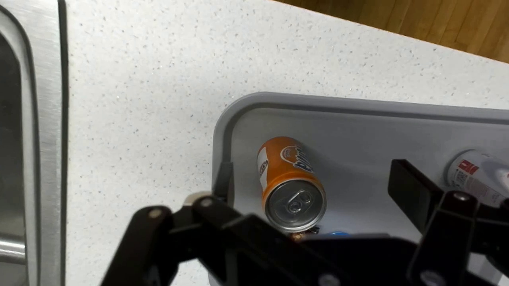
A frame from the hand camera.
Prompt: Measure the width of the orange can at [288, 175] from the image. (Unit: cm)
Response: 5 centimeters

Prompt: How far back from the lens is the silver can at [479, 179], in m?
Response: 0.32 meters

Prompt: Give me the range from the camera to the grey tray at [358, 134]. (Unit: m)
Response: 0.34 meters

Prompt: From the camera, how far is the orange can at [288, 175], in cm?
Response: 25 centimeters

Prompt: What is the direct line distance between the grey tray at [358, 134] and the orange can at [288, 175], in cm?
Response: 14 centimeters

